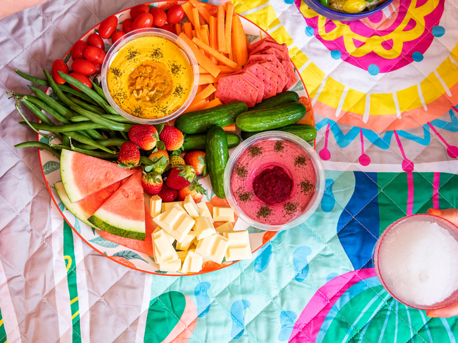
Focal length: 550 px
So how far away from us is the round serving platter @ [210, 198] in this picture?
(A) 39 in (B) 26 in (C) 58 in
B
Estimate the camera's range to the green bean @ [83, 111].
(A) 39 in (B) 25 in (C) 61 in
B
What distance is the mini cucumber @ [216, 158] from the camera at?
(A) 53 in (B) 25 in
B
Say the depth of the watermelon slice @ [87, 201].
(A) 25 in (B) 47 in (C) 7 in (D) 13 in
A
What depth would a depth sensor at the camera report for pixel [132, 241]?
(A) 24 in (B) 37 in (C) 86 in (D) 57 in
A
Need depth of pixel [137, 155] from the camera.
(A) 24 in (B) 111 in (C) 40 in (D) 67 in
A
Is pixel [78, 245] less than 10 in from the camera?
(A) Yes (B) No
B
